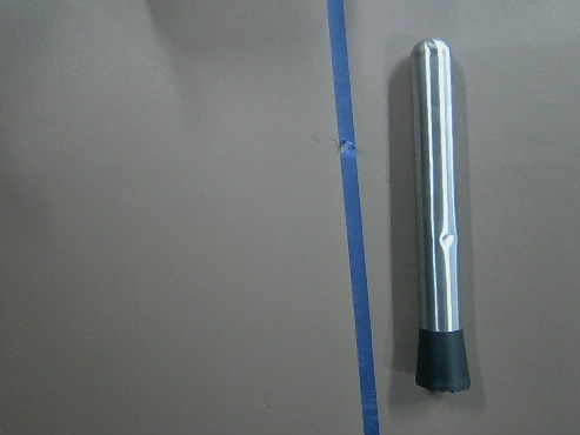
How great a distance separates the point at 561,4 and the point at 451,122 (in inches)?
4.08

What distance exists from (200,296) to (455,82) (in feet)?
0.678

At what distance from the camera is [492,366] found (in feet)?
1.159

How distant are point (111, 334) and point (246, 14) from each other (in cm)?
21.6

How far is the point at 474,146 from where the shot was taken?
0.344m

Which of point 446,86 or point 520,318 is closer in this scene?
point 446,86

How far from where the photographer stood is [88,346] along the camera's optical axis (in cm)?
34.1

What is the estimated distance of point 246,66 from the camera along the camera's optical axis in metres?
0.335

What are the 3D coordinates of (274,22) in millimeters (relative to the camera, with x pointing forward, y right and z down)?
(334, -9, -119)

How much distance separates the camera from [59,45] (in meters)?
0.329

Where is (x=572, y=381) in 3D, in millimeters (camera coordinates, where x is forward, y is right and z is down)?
(356, 179, 104)

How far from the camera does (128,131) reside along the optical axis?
0.334 meters

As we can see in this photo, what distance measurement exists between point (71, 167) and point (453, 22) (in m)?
0.252

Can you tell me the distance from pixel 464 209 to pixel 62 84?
0.261 m

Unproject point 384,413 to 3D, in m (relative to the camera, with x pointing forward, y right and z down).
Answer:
(0.352, 0.059, 0.124)

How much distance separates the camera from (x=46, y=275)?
1.107 feet

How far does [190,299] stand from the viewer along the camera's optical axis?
13.48 inches

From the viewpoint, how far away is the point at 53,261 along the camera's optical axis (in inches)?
13.26
